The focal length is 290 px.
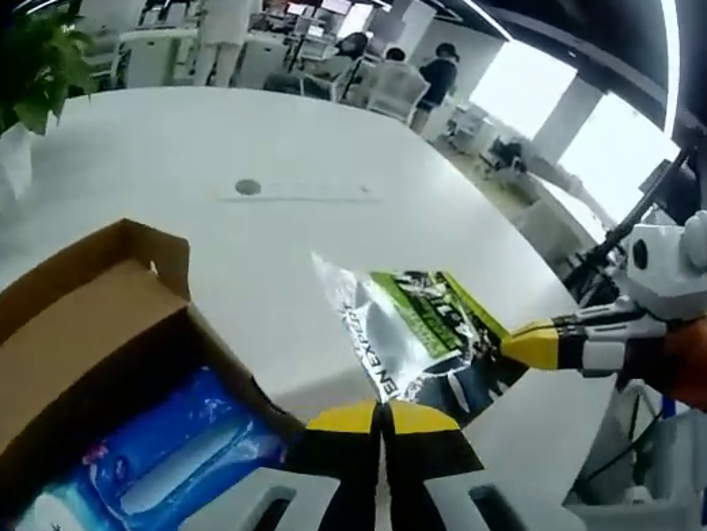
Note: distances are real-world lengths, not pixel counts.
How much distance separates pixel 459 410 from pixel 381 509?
128 millimetres

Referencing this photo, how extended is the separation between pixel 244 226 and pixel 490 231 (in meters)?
0.537

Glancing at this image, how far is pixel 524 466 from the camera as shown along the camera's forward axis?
230mm

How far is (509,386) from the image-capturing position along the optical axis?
165 millimetres

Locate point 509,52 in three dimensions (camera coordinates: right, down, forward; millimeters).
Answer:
(2855, -4150, 3757)

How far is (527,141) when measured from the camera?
389.7 centimetres

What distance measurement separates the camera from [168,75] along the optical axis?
1972 millimetres

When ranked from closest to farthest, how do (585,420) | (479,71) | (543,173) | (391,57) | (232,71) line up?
(585,420)
(232,71)
(391,57)
(543,173)
(479,71)

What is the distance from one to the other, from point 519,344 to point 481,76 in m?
5.997

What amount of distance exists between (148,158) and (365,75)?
315.3 cm

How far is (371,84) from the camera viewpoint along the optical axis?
2.661 metres

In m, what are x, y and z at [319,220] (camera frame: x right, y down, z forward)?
(-0.048, -0.063, 0.403)

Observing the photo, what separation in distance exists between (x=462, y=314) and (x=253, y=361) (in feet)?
0.584

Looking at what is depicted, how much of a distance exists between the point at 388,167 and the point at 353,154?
3.44 inches

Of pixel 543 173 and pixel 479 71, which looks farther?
pixel 479 71

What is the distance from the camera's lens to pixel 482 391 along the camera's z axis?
15.3cm

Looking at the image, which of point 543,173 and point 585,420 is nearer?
point 585,420

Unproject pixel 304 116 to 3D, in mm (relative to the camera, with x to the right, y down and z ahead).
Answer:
(-138, -406, 704)

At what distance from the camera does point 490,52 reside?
3.995 m

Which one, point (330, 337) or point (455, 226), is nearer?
point (330, 337)

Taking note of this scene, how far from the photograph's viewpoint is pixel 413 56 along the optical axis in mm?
4822

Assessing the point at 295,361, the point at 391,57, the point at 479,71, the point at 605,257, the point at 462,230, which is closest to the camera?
the point at 295,361

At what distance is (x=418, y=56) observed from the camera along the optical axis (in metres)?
4.820
